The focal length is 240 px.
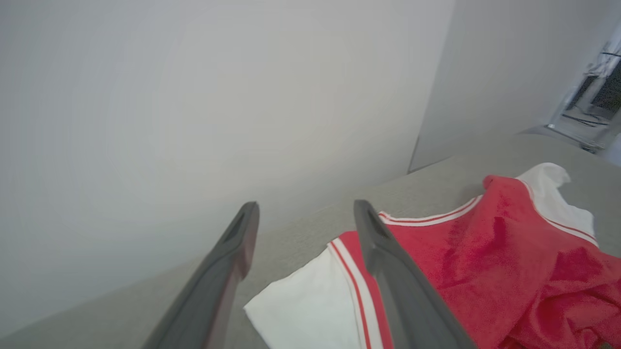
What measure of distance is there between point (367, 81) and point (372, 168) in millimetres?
219

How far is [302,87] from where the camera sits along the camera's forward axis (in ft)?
1.297

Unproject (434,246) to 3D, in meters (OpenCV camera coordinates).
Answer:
(0.159, 0.101, 0.298)

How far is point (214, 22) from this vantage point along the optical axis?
0.297 meters

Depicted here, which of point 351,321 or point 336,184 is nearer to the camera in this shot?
point 351,321

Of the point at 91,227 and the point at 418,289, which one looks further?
the point at 91,227

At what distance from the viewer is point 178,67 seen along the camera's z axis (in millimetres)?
309

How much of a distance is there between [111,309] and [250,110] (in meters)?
0.313

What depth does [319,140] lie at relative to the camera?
0.472m

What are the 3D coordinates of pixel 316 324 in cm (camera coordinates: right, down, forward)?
(0.7, 15.7, 23.4)

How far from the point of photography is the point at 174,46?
29.4 cm

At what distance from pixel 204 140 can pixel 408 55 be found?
0.394 m

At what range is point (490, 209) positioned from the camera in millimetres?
300

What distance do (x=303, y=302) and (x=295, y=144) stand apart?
278mm

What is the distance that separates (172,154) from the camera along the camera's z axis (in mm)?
373

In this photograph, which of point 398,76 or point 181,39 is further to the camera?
point 398,76

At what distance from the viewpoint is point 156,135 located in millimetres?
347
